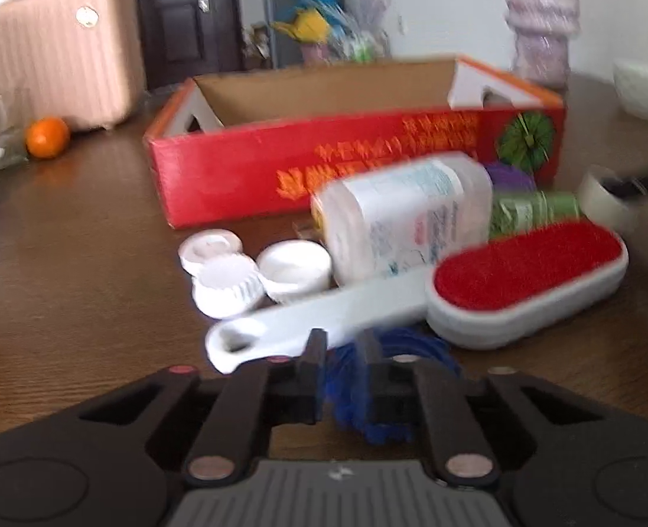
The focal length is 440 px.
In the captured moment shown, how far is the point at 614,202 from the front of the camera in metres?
0.226

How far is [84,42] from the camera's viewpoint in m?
0.491

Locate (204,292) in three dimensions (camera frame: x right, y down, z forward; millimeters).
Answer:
(-64, 16, 231)

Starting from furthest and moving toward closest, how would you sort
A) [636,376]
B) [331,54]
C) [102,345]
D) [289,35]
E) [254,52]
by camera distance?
[254,52] → [289,35] → [331,54] → [102,345] → [636,376]

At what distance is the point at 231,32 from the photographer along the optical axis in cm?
417.6

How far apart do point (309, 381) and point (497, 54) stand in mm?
1313

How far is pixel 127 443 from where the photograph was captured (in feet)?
0.211

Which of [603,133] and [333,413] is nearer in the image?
[333,413]

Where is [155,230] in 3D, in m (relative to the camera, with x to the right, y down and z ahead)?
(-0.128, -0.023, 0.318)

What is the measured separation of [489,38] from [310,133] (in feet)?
3.795

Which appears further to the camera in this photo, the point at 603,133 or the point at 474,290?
the point at 603,133

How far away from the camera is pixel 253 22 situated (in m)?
4.093

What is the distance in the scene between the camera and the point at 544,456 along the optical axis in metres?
0.059

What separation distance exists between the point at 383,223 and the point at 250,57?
4480mm

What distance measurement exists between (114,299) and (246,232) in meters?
0.102

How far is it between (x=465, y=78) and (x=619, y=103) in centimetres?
32.3

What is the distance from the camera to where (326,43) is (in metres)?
2.253

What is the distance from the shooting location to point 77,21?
0.472 m

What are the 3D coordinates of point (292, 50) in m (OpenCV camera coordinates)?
(-0.231, -1.482, 2.832)

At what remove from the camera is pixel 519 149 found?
0.312 metres

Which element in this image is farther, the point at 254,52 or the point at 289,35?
the point at 254,52

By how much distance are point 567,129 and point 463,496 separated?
0.509 metres

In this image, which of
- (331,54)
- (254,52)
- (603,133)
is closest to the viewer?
(603,133)
